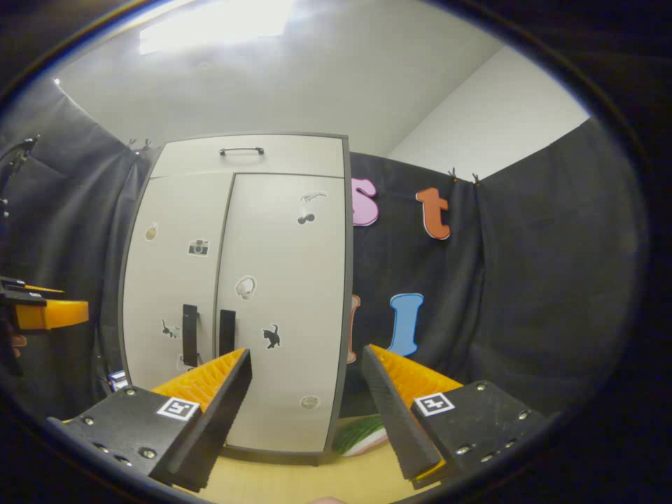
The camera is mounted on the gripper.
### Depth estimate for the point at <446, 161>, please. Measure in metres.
roughly 1.430 metres

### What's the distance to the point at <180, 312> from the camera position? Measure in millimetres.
roughly 345 millimetres

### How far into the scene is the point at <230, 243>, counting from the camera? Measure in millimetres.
roughly 407 millimetres

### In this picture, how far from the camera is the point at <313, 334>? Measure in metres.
roughly 0.406 metres

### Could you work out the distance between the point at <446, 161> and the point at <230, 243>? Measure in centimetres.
roughly 166.2 centimetres

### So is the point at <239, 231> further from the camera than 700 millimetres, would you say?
no

